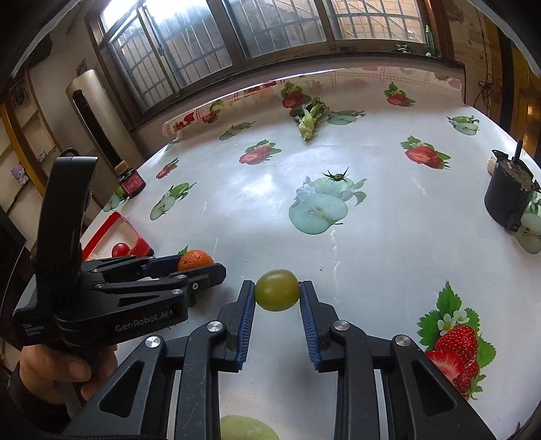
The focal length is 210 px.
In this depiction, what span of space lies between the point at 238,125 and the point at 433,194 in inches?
19.04

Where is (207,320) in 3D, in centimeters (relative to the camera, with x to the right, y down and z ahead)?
(-6.0, 7.6, 16.4)

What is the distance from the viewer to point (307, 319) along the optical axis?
0.092 meters

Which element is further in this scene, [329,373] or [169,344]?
[329,373]

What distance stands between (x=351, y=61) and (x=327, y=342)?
4.189ft

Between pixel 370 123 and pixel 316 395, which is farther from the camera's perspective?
pixel 370 123

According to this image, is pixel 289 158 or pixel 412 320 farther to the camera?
pixel 289 158

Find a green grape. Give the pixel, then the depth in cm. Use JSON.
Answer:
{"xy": [277, 290], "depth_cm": 11.3}

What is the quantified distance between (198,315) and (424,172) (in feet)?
0.969

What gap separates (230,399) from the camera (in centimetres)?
11.4

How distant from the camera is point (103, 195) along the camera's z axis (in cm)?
159.2

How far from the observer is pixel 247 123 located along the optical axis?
480 millimetres

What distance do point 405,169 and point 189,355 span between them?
0.273m

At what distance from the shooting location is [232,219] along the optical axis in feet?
0.792

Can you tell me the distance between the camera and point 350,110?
0.376m

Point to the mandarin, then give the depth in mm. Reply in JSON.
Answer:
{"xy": [195, 259], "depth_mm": 177}

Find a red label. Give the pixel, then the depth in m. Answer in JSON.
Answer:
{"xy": [131, 180], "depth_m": 0.400}

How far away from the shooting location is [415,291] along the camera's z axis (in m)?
0.127

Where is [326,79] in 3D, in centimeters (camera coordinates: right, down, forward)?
(12.4, -38.0, 40.0)

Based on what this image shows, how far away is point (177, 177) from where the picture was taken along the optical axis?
389 mm
